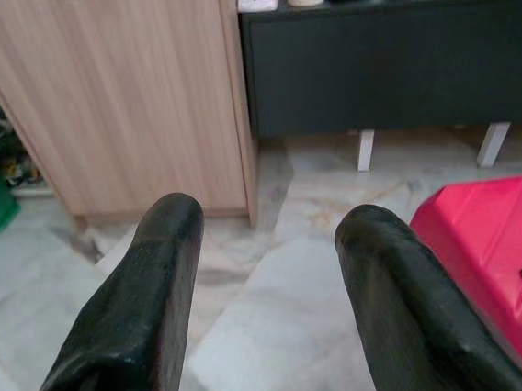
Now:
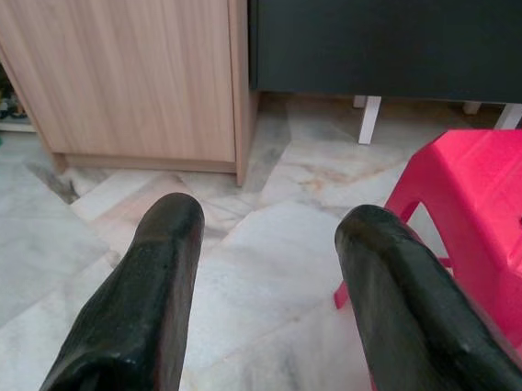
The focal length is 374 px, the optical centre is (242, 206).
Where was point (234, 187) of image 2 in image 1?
[248, 229]
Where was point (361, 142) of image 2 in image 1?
[361, 170]
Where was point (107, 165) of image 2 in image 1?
[125, 221]
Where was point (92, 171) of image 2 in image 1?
[112, 228]
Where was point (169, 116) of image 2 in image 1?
[182, 173]
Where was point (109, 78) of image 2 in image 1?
[124, 146]
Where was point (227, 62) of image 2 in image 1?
[233, 123]
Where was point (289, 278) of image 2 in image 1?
[312, 314]
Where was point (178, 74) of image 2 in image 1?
[189, 137]
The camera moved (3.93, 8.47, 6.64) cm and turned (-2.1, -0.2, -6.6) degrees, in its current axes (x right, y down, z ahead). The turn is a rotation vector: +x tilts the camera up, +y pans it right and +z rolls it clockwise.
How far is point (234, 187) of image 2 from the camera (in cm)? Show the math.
Match in image 1: (248, 229)
Lens distortion: small
Corrected for the turn = (248, 229) rotated by (2.1, 0.2, 6.6) degrees = (247, 216)
Shift in y = 216 - 187 = 29 px
Pixels from centre = 216 - 206 = 10 px
Depth = (focal length * move down - pixels from centre * move ahead) / shift = (374 * 8.47 - 10 * 6.64) / 29 = (3167.78 - 66.4) / 29 = 3101.38 / 29 = 106.9 cm
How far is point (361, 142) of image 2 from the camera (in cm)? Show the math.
Match in image 1: (361, 170)
Lens distortion: small
Corrected for the turn = (361, 170) rotated by (2.1, 0.2, 6.6) degrees = (367, 170)
Shift in y = 170 - 142 = 28 px
Pixels from centre = 170 - 206 = -36 px
Depth = (focal length * move down - pixels from centre * move ahead) / shift = (374 * 8.47 - (-36) * 6.64) / 28 = (3167.78 - (-239.04)) / 28 = 3406.82 / 28 = 121.7 cm
